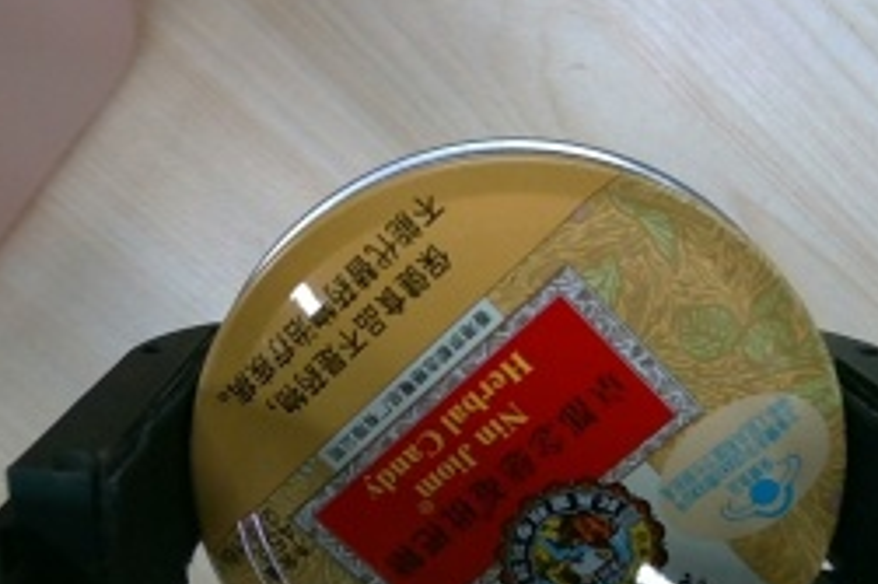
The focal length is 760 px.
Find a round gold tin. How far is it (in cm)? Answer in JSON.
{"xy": [519, 414], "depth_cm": 6.8}
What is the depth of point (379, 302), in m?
0.066
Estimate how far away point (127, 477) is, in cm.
6.5
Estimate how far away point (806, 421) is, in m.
0.068
